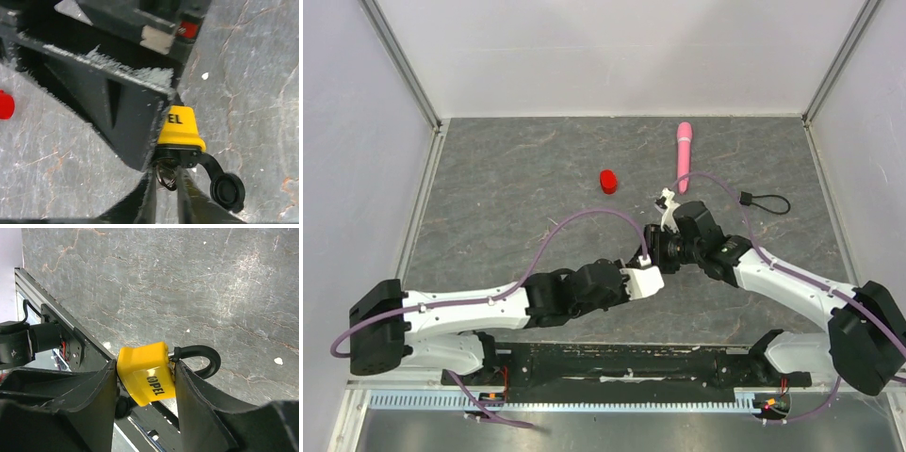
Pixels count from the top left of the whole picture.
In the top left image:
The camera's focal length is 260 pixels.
Input: what's the forward distance to the padlock at (180, 126) from the fingertips along the gripper's pointing direction
Tell me briefly.
Output: Approx. 2.7 cm.
Input: In 3D, how far are the fingertips from the round dust cap at (228, 191)? Tell me briefly.
Output: About 3.6 cm.
